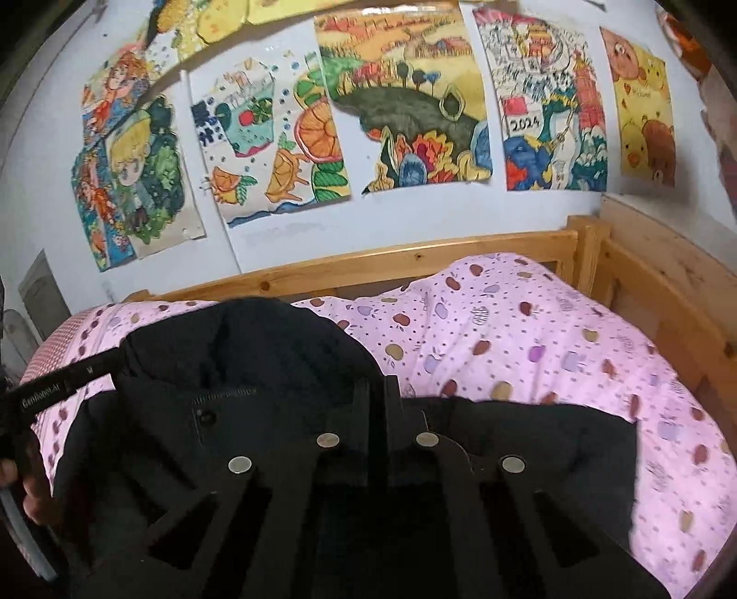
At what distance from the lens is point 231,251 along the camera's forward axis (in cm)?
53.5

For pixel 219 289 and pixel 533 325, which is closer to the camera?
pixel 533 325

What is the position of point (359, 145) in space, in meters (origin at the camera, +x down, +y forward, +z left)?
(-0.278, 0.419, 0.019)

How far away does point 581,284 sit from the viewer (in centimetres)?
43.2

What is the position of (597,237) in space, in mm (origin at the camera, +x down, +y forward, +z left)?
(-132, 378, -407)

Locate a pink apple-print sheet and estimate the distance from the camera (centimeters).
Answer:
(530, 332), 23.3 centimeters

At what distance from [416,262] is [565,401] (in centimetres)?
33.0

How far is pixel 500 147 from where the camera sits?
0.398m

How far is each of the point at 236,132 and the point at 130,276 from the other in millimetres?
505

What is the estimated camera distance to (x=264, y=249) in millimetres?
528

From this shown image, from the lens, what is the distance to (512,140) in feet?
1.262

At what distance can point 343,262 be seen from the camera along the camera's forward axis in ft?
1.529

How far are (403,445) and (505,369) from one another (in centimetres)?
17.7

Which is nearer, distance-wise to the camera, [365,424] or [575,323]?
[365,424]

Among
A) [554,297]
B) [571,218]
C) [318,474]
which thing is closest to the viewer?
[318,474]

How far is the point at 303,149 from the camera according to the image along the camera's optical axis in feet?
1.383

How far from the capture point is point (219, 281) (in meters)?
0.511

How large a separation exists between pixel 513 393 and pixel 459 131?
0.415 metres

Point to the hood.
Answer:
(258,350)
